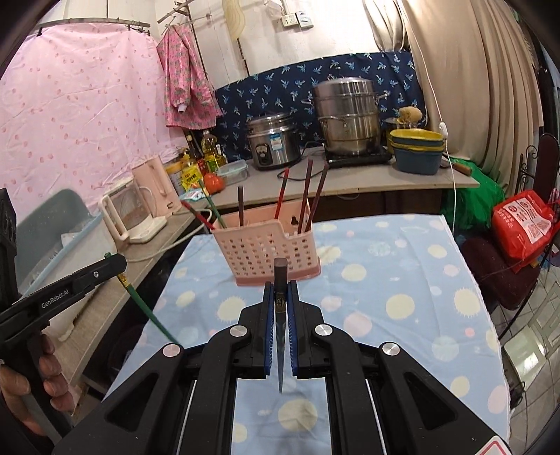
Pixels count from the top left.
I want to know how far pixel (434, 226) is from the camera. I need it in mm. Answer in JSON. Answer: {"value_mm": 458}
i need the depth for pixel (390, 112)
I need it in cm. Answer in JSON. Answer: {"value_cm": 89.9}
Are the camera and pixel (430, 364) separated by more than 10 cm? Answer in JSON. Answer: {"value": true}
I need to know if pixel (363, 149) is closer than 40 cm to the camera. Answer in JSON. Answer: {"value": false}
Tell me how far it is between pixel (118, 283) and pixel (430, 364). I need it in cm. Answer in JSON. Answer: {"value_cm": 72.1}
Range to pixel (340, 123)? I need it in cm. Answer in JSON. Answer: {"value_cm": 74.1}
